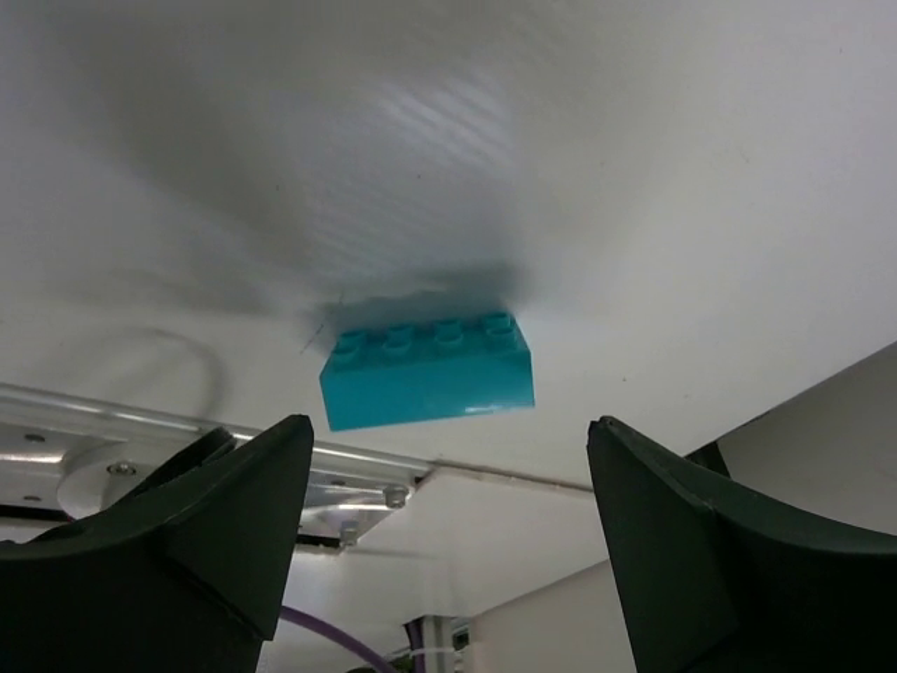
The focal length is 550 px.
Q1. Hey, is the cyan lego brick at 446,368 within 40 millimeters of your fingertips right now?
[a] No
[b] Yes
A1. [b] Yes

